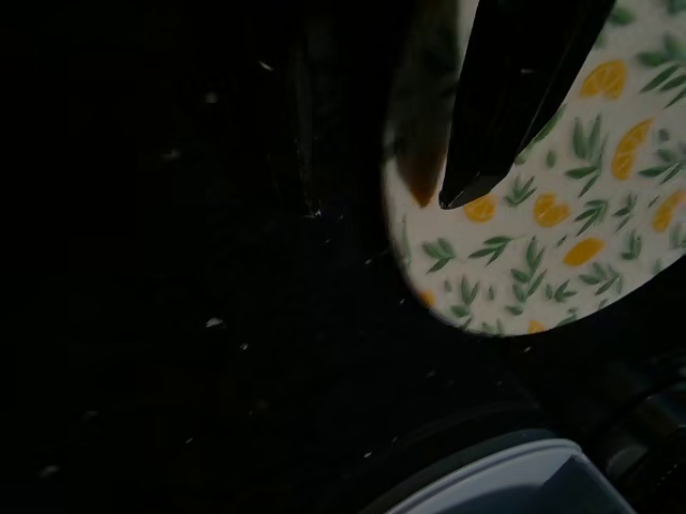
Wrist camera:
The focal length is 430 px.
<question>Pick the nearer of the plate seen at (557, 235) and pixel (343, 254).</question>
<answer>pixel (343, 254)</answer>
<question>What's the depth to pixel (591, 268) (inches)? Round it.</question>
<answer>7 inches</answer>
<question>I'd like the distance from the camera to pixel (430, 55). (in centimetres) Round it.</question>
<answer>10 centimetres</answer>
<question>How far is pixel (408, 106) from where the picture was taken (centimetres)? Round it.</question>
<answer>11 centimetres</answer>
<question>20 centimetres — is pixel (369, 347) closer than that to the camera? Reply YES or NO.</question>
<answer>YES</answer>
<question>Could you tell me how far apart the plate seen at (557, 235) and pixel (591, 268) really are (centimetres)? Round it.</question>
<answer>3 centimetres</answer>
